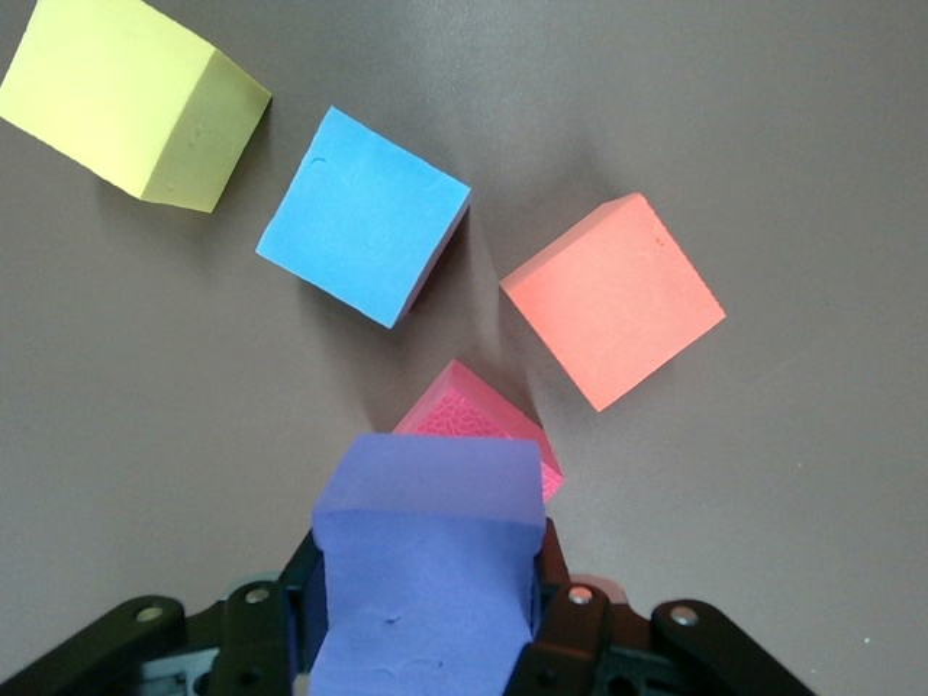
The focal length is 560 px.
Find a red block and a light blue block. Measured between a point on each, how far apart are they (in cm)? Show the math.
Red block: pixel (485, 421), depth: about 21.9 cm
Light blue block: pixel (364, 218), depth: about 20.9 cm
Difference across the image: about 8.9 cm
Depth difference = 21.9 - 20.9 = 1.0 cm
Distance = sqrt(difference across the image^2 + depth difference^2) = sqrt(8.9^2 + 1.0^2) = 9.0 cm
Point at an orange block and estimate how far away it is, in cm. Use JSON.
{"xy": [611, 299], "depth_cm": 21.3}
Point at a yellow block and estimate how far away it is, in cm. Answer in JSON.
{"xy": [131, 94], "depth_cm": 20.0}
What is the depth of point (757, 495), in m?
0.29
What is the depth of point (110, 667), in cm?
9.3
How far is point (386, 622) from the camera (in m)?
0.14
